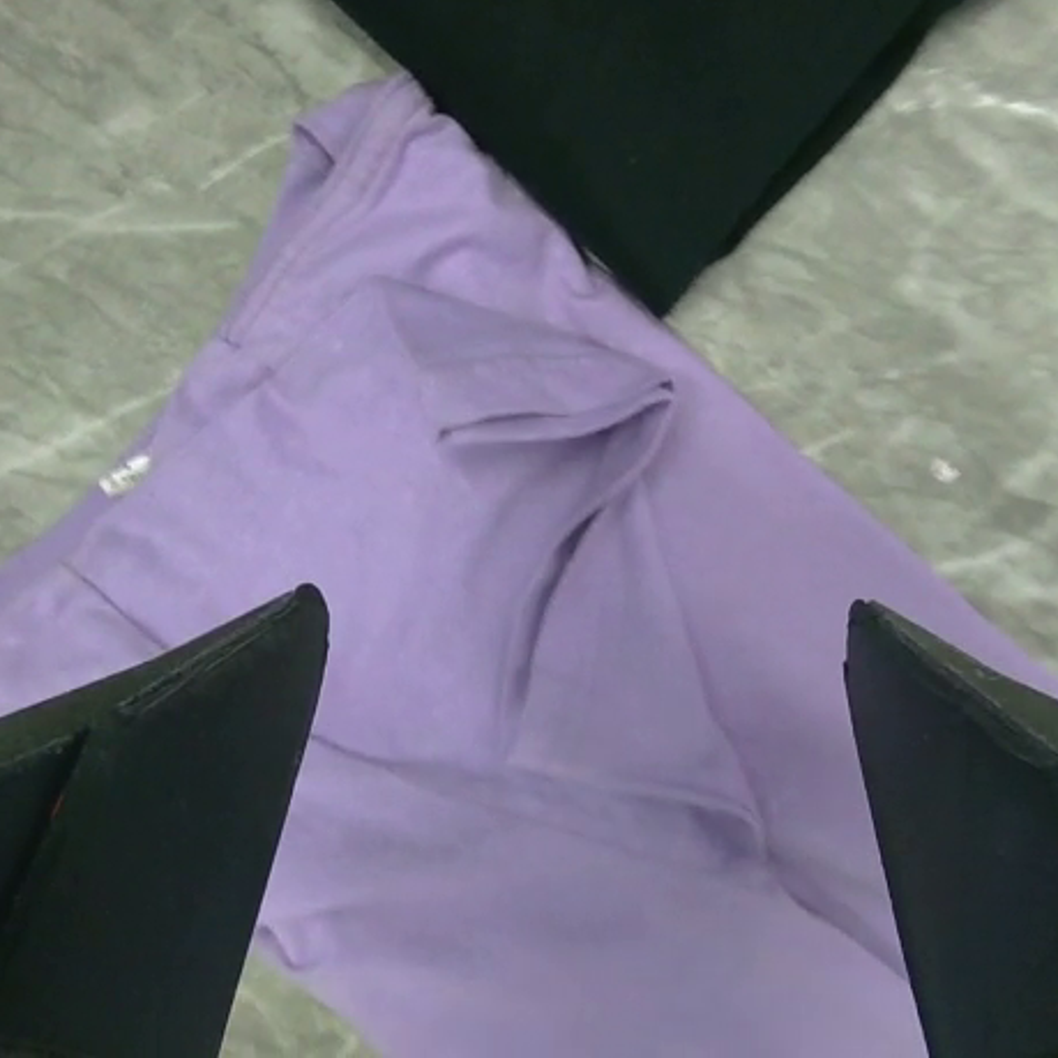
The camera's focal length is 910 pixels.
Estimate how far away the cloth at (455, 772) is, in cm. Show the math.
Real span ≈ 22.0 cm
Edges: (290, 970), (757, 414)
Span in pixels = √((757 − 290)² + (970 − 414)²) = 726 px
Distance = focal length × real span ÷ span in pixels = 910 × 22.0 ÷ 726 = 27.6 cm
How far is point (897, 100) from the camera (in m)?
0.288
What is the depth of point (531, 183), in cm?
25.5
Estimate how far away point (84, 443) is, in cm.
26.3
